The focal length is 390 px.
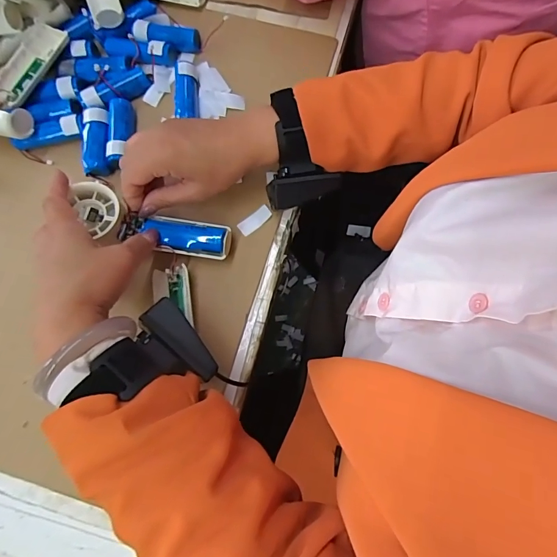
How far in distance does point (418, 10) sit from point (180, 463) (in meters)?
0.44

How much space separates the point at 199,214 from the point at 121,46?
8.60 inches

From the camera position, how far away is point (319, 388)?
0.28 metres

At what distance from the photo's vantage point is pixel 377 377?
0.702 ft

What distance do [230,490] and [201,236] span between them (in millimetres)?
210

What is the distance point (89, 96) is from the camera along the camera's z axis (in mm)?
414

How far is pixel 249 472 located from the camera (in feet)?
0.83

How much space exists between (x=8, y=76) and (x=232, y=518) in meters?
0.46

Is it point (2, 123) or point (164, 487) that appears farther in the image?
point (2, 123)

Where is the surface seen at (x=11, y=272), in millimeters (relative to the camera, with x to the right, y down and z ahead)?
(-260, -8, 413)

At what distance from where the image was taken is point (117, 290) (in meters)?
0.30

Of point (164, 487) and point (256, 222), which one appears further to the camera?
point (256, 222)

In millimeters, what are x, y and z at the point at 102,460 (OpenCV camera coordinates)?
(-97, 101, 239)

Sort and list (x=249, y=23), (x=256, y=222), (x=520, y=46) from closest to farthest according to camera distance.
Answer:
(x=520, y=46)
(x=256, y=222)
(x=249, y=23)

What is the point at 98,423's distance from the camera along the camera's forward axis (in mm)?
242

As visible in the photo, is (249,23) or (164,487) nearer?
(164,487)

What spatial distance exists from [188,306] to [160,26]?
31.3cm

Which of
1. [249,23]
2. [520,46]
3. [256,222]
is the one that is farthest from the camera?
[249,23]

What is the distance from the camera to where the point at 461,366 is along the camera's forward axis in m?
0.19

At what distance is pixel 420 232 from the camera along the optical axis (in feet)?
0.76

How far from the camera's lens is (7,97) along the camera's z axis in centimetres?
40.9

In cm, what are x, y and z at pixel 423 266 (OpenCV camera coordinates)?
(9.3, -0.8, 23.8)

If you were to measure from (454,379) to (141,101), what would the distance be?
41.6 centimetres
